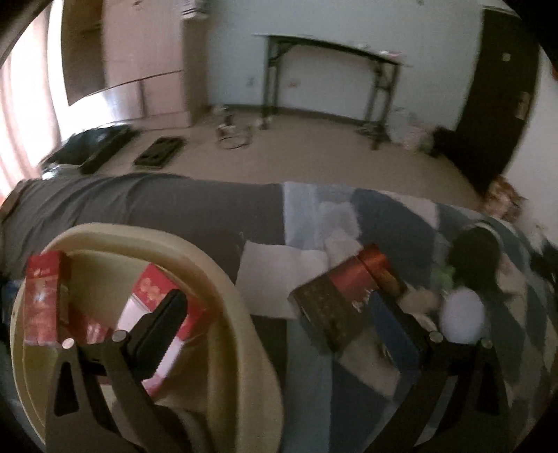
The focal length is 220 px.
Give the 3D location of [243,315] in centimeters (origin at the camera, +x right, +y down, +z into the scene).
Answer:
(-2.1, 5.9, 13.1)

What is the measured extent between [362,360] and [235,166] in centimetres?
109.7

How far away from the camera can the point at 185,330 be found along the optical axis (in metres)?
0.11

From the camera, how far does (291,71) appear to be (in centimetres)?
141.2

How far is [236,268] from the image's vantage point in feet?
0.60

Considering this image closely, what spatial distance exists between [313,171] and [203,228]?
1021 mm

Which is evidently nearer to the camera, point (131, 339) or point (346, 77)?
point (131, 339)

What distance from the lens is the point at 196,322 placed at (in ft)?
0.37

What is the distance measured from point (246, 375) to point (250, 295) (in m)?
0.07

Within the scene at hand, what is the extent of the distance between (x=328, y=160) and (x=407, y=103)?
110.9 cm

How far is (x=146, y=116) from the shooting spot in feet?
4.19

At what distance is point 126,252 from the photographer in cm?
15.3

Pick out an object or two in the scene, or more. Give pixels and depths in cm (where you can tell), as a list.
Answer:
- smaller red pack (87, 329)
- red band (353, 278)
- blue-and-white checked blanket (318, 220): 21.8 cm
- red-and-white box (148, 288): 11.9 cm
- tall red pack (44, 300)
- cream basin (223, 289): 13.9 cm

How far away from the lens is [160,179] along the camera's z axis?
0.26 metres

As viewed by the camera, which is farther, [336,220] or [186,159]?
[186,159]

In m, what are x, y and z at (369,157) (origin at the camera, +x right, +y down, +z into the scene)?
(0.650, -0.479, 1.350)

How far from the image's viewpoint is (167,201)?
0.737 feet

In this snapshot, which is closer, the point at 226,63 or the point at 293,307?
the point at 293,307
